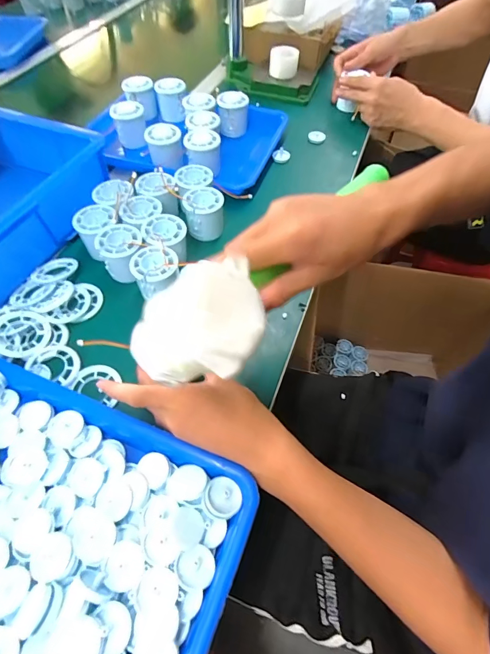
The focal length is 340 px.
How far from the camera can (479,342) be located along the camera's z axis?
3.351ft

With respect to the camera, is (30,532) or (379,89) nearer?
(30,532)

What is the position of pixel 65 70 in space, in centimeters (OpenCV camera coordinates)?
(-80.9, -115.3, 155.4)

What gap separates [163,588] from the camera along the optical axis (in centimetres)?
25.4

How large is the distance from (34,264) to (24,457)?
27.4 cm

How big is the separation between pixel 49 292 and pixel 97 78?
1.139 metres

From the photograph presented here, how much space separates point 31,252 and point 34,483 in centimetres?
31.3

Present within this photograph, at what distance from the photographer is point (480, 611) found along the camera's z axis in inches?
10.30

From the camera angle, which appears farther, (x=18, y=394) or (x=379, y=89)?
(x=379, y=89)

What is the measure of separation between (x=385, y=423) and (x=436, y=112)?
533 millimetres

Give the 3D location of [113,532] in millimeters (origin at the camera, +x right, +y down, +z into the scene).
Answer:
(-106, 166, 278)

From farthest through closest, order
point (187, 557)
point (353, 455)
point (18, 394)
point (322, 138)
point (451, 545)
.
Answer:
point (322, 138) > point (353, 455) > point (18, 394) > point (451, 545) > point (187, 557)

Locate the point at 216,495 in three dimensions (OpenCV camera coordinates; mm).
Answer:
(-25, 144, 295)

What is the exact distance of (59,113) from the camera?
5.623 ft

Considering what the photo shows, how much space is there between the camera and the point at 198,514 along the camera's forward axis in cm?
29.0

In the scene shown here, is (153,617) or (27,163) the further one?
(27,163)

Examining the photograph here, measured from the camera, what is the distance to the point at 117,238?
16.83 inches

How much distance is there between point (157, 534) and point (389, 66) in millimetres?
920

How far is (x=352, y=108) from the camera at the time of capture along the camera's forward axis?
692 mm

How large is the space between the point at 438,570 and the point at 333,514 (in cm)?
9.4

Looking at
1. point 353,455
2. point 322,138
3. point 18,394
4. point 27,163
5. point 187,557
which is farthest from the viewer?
point 322,138

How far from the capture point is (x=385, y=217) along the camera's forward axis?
262 mm

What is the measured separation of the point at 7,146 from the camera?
21.75 inches
